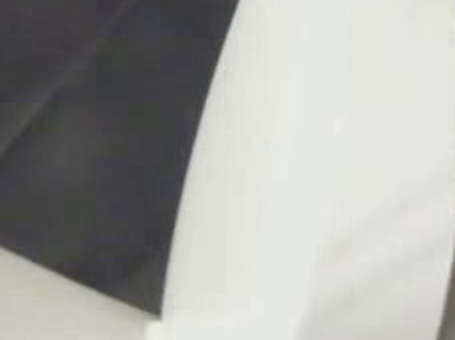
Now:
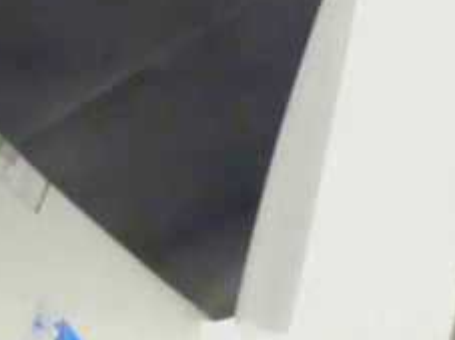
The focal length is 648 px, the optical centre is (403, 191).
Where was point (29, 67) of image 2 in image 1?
out of view
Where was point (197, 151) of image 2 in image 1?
[138, 152]
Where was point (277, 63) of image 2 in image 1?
[183, 47]
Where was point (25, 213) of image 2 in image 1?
out of view
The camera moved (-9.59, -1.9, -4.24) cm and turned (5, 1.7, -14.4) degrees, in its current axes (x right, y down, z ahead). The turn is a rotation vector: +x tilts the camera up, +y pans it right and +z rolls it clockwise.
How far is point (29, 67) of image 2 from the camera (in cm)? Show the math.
Match in image 1: out of view, so can't triangulate
Depth ≈ 80.8 cm
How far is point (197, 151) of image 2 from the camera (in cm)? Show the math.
Match in image 1: (138, 152)
Lens distortion: too large to triangulate
Depth ≈ 99.6 cm
